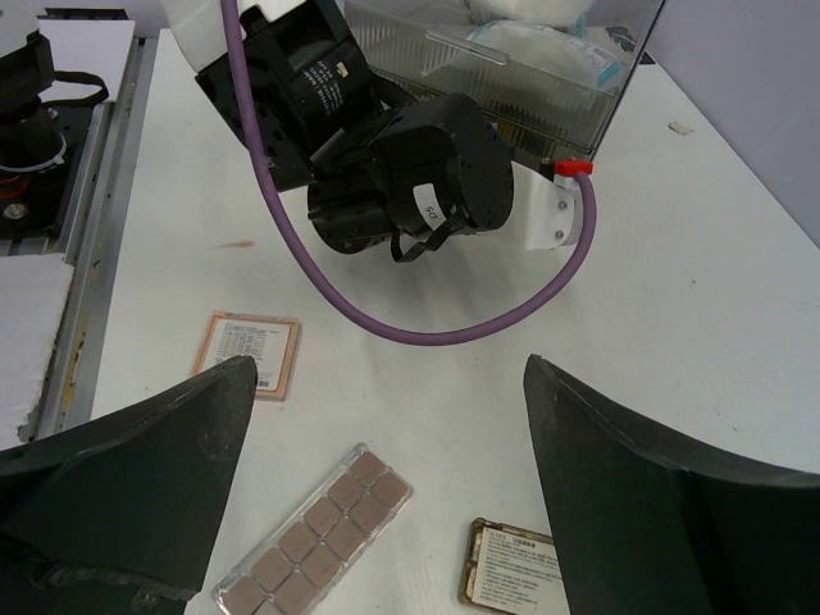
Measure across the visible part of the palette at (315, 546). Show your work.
Real size ~ 5.1 cm
Opposite edges: (287, 518), (344, 576)
Size in the image = sqrt((344 - 287)**2 + (576 - 518)**2) = 81 px
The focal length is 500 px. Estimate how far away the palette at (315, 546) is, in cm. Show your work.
Depth = focal length * real size / size in the image = 500 * 5.1 / 81 = 31.5 cm
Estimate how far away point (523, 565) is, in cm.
31.7
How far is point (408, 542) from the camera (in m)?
0.328
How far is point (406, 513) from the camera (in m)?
0.339
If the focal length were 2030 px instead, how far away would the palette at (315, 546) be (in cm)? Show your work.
Depth = focal length * real size / size in the image = 2030 * 5.1 / 81 = 127.8 cm
